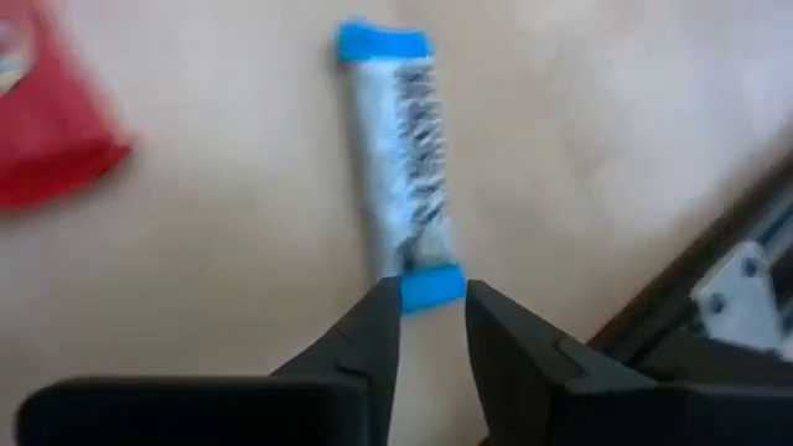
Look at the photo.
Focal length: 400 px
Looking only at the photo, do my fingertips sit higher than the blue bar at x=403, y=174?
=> no
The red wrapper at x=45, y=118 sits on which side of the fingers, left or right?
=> left
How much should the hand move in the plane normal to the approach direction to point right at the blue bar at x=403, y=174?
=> left 10 mm, then up 25 mm
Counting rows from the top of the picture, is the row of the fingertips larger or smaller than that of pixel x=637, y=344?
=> smaller
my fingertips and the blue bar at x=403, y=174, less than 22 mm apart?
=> no
